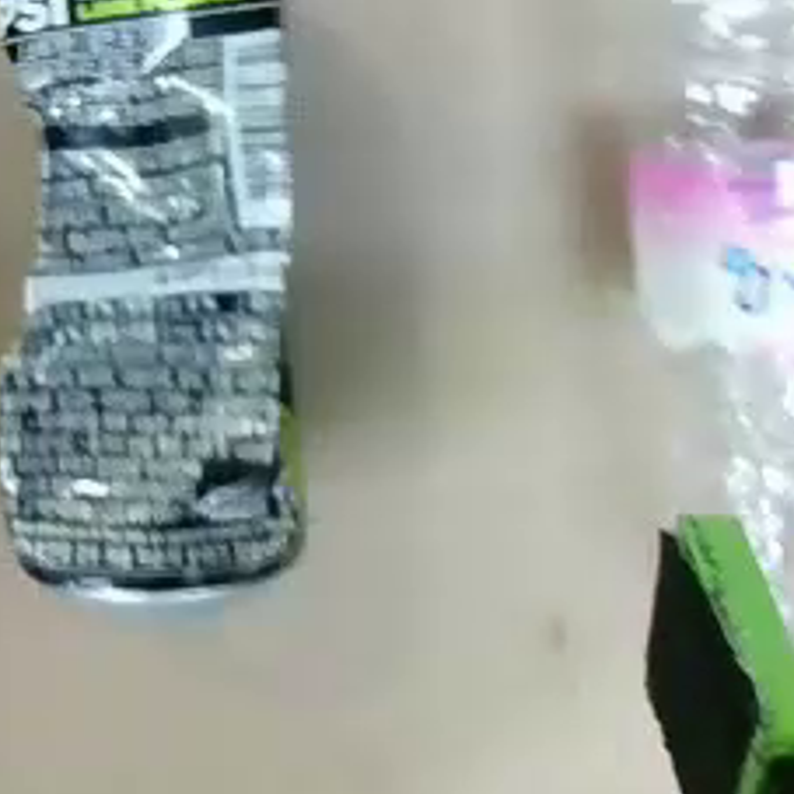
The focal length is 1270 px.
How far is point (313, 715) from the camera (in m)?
0.256
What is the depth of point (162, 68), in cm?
18.8
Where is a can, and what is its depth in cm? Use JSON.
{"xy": [148, 477], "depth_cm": 20.1}
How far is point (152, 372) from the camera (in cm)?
19.9
